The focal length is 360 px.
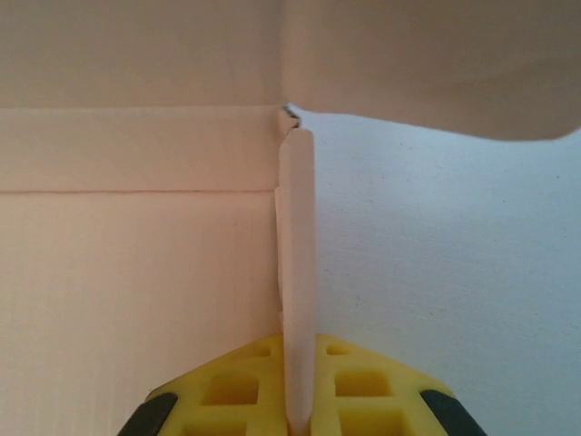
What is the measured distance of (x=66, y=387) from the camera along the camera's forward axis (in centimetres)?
10.0

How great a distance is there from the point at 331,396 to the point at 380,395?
1.3 cm

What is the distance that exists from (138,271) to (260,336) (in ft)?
0.14

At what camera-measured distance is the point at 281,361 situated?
0.07 meters

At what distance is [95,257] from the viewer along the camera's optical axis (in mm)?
109

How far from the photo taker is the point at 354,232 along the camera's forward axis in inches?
3.83

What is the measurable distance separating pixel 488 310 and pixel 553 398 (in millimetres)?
24

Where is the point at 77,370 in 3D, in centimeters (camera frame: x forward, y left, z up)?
(10.1, 6.2, -4.4)

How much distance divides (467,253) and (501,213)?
15mm

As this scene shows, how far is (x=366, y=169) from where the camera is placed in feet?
0.33

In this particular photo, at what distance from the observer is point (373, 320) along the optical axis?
0.303 ft

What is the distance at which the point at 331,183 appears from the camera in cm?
10.0

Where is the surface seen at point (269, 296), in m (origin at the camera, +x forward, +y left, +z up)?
(0.103, 0.007, -0.023)

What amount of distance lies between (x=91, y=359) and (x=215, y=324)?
37 millimetres

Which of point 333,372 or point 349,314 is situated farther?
point 349,314

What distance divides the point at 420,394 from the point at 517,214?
60 millimetres

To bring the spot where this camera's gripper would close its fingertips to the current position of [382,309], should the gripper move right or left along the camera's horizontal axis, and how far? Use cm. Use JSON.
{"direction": "right", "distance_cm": 2.3}

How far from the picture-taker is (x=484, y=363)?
8.8cm

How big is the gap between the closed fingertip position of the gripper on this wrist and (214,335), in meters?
0.03

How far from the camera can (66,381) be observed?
0.10 m

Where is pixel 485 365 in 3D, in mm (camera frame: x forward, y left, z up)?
(88, -48, -37)

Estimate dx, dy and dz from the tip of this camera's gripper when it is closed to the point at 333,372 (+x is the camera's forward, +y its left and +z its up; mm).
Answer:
(-23, -7, 5)
